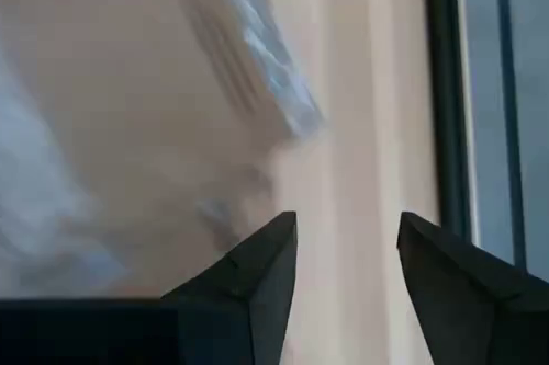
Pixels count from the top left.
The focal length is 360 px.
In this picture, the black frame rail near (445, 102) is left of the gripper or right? right
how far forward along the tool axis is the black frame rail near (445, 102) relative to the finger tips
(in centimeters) 21.4 centimeters
